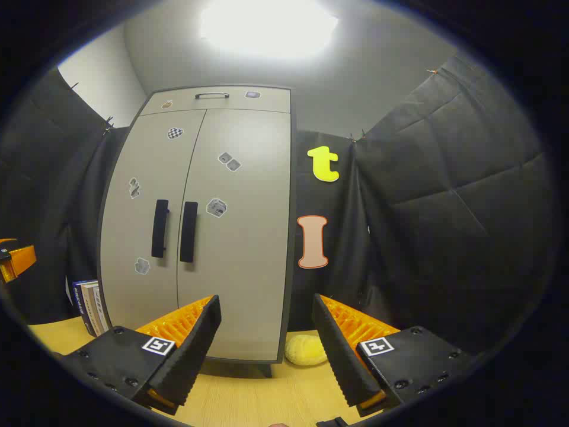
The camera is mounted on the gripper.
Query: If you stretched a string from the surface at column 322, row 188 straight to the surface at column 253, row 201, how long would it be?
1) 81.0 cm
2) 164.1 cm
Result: 1
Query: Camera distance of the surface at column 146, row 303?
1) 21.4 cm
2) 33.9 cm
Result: 2
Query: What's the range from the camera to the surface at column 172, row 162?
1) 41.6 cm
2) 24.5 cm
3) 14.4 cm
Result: 1
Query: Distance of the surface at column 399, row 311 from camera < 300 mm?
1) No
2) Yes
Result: 1
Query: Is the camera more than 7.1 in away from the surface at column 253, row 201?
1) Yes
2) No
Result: 1
